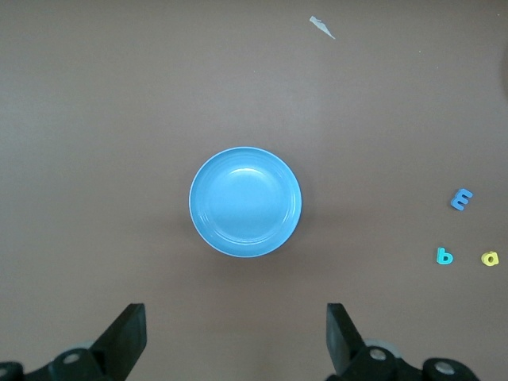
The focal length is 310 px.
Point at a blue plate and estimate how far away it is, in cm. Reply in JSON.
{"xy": [246, 196], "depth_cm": 55.6}
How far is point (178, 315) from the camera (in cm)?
59.8
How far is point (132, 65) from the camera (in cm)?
53.4
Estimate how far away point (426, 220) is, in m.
0.561
